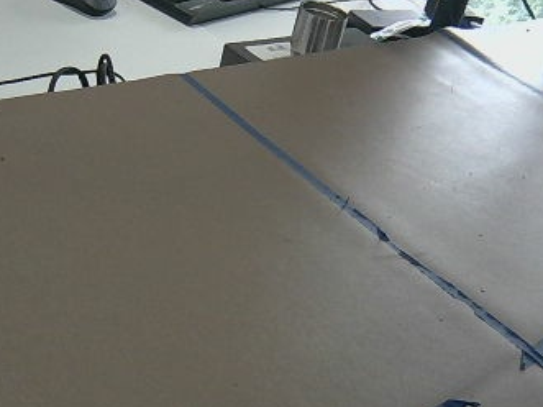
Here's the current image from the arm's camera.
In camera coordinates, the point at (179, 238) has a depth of 0.514 m.
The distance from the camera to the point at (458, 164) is 0.703 m.
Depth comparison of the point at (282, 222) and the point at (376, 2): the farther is the point at (376, 2).
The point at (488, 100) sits 0.846 m from the camera.
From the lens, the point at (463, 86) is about 0.865 m away.
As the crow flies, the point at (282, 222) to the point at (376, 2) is 0.879 m.
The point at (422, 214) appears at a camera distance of 0.618 m.
